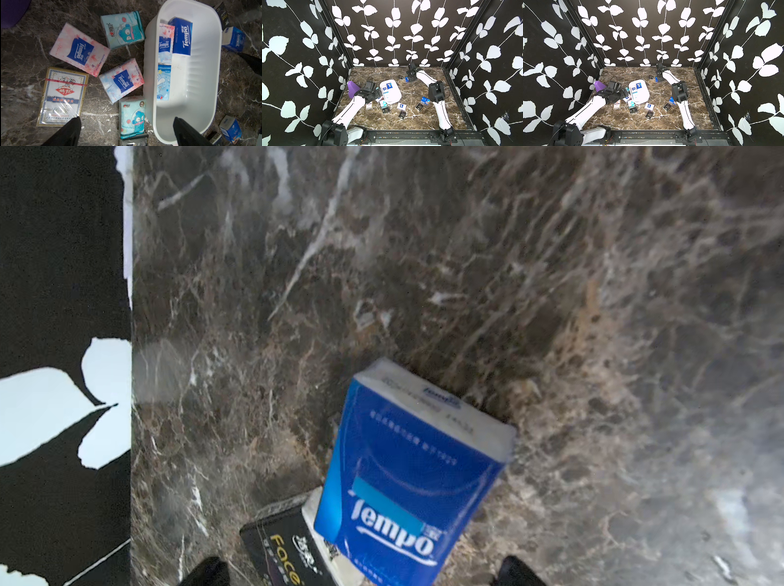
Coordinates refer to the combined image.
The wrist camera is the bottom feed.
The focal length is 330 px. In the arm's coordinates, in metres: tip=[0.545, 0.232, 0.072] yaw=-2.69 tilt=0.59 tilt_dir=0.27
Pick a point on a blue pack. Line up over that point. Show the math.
Blue pack: at (410, 485)
Spot straight below the gripper: (396, 516)
Offset right in the picture ≈ 0.004 m
Offset up in the picture ≈ 0.013 m
Picture right, in the arm's axes = (cos(yaw), sin(yaw)) = (cos(-2.69), sin(-2.69)) = (-0.900, -0.436)
Picture up, in the arm's axes = (-sin(yaw), cos(yaw)) = (0.436, -0.900)
Move = offset right * picture right + offset up * picture up = 0.004 * (-0.900, -0.436) + 0.013 * (0.436, -0.900) = (0.002, -0.013) m
Goal = tip + move = (0.545, 0.232) + (0.002, -0.013) = (0.547, 0.219) m
Distance to move = sqrt(0.002^2 + (-0.013)^2) = 0.013 m
Lined up already (within 0.02 m)? 0.013 < 0.02, so yes
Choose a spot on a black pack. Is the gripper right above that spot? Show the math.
Black pack: at (293, 552)
Spot straight below the gripper: (396, 516)
Offset right in the picture ≈ -0.057 m
Offset up in the picture ≈ -0.054 m
Picture right, in the arm's axes = (cos(yaw), sin(yaw)) = (cos(-2.69), sin(-2.69)) = (-0.900, -0.436)
Picture up, in the arm's axes = (-sin(yaw), cos(yaw)) = (0.436, -0.900)
Move = offset right * picture right + offset up * picture up = -0.057 * (-0.900, -0.436) + (-0.054) * (0.436, -0.900) = (0.028, 0.073) m
Goal = tip + move = (0.545, 0.232) + (0.028, 0.073) = (0.573, 0.305) m
Distance to move = sqrt(0.028^2 + 0.073^2) = 0.078 m
Lined up (within 0.02 m)? 0.078 >= 0.02, so no
